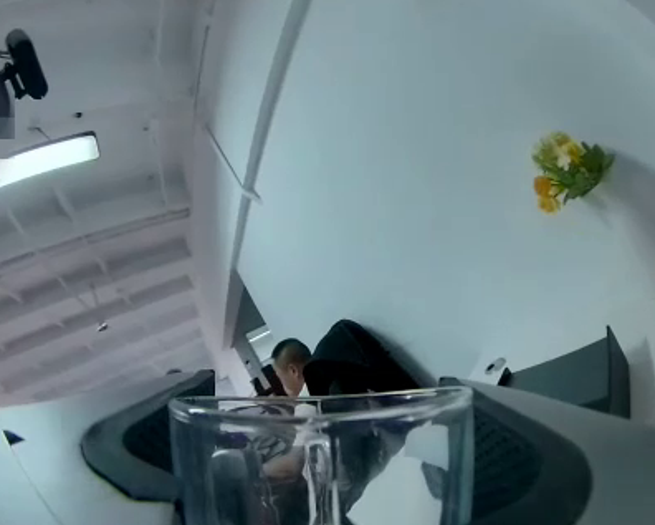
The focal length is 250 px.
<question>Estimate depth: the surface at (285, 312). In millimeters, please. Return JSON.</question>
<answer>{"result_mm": 1672}</answer>
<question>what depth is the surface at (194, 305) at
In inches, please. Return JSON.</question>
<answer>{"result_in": 183.4}</answer>
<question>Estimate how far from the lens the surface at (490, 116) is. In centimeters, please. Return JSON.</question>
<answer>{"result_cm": 46.5}</answer>
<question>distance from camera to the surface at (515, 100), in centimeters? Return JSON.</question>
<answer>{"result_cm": 41.0}</answer>
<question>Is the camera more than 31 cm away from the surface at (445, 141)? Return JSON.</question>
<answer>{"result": true}</answer>
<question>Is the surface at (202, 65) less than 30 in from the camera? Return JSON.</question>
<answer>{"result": false}</answer>
